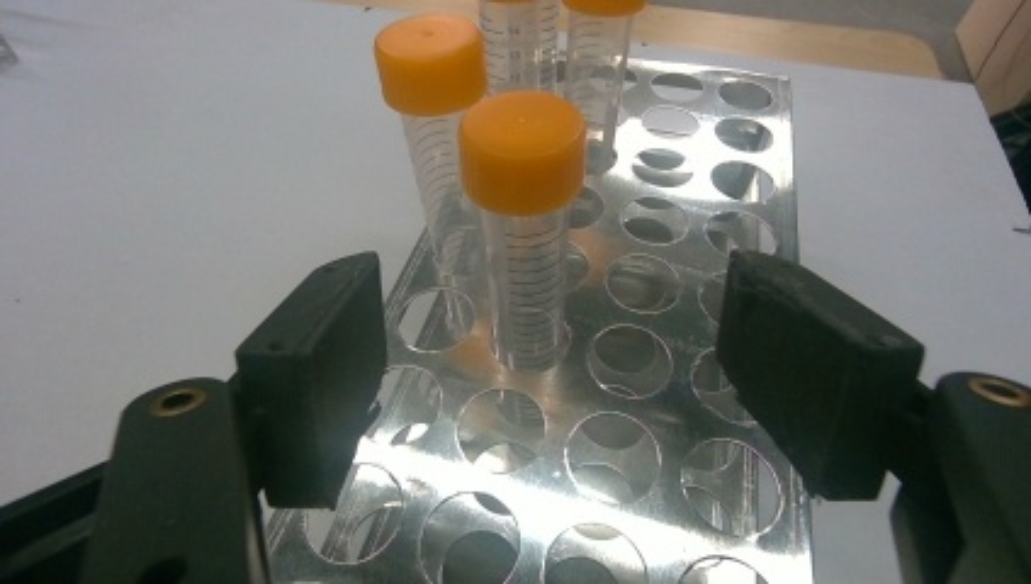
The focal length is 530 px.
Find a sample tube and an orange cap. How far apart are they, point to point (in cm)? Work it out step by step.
Sample tube: pixel (521, 137), depth ~ 8.1 cm
Orange cap: pixel (431, 66), depth ~ 9.5 cm
Difference across the image ~ 2.3 cm
Depth difference = 9.5 - 8.1 = 1.4 cm
Distance = sqrt(difference across the image**2 + depth difference**2) = sqrt(2.3**2 + 1.4**2) = 2.7 cm
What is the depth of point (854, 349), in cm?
6.8
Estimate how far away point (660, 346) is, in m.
0.12
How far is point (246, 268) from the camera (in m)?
0.24
